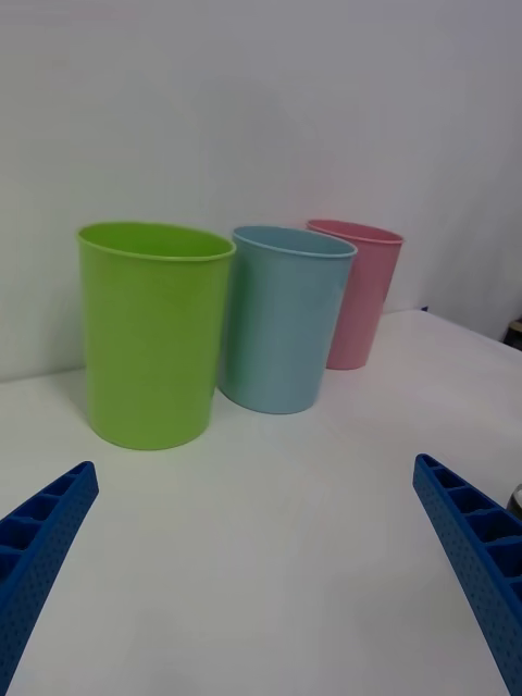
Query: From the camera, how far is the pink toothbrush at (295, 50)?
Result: This photo doesn't show any pink toothbrush.
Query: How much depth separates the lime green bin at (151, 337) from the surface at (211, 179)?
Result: around 17.8 centimeters
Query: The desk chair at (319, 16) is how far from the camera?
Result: This photo doesn't show any desk chair.
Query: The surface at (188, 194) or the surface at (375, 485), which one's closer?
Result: the surface at (375, 485)
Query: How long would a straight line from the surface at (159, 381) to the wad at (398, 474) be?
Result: No wad in view, so I can't say.
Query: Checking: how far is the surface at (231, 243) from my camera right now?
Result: around 47.3 centimeters
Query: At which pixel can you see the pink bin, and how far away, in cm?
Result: (358, 294), 62.4 centimeters
